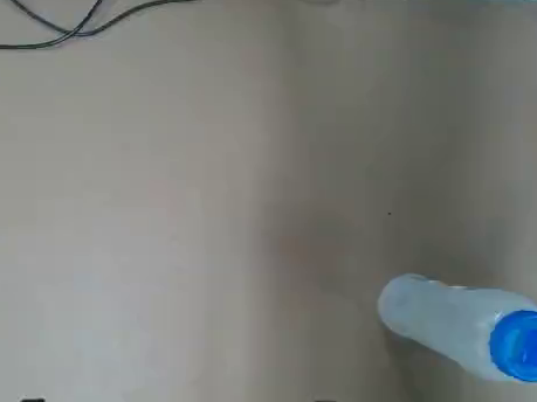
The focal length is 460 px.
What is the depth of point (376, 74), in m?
0.618
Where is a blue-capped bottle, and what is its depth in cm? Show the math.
Position in the image: (489, 330)
Edge pixels: (471, 372), (486, 289)
Size in the image = √((486 - 471)² + (372 - 289)²) = 84 px
Physical size ≈ 8.3 cm
Depth = focal length × physical size / size in the image = 460 × 8.3 / 84 = 45.5 cm
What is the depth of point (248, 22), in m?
0.612
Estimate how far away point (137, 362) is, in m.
0.633
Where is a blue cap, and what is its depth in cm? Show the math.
Position in the image: (534, 348)
Edge pixels: (534, 311), (534, 381)
Size in the image = 381 - 311 = 70 px
Physical size ≈ 6.0 cm
Depth = focal length × physical size / size in the image = 460 × 6.0 / 70 = 39.4 cm
